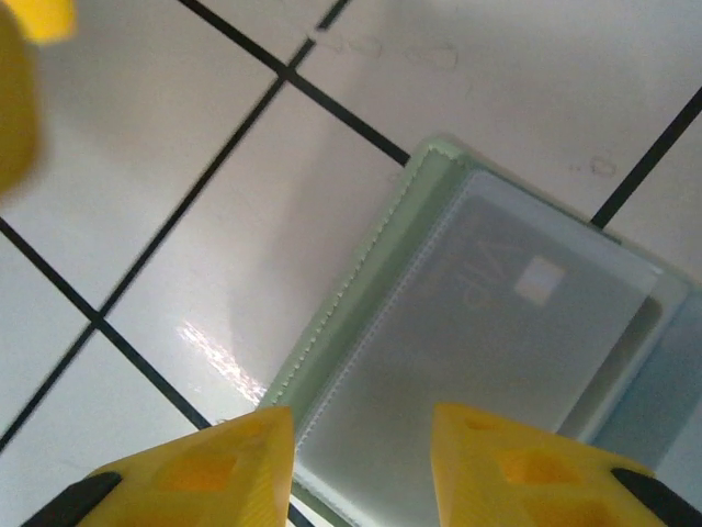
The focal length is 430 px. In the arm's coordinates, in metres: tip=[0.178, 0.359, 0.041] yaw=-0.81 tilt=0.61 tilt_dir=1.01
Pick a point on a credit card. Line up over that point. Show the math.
Credit card: at (516, 296)
Where the gripper would land: (373, 410)
Error right in the image ≈ 0.038 m
Error up in the image ≈ 0.028 m
Image right, in the arm's axes = (cos(yaw), sin(yaw)) = (cos(-0.81), sin(-0.81)) = (0.689, -0.724)
Image up, in the arm's axes = (-sin(yaw), cos(yaw)) = (0.724, 0.689)
Move = error right × image right + error up × image up = 0.038 × (0.689, -0.724) + 0.028 × (0.724, 0.689) = (0.046, -0.008) m
Goal = tip + move = (0.178, 0.359) + (0.046, -0.008) = (0.224, 0.351) m
Length of the move = √(0.046² + (-0.008)²) = 0.047 m
Lined up before the move (within 0.02 m)? 0.047 ≥ 0.02, so no
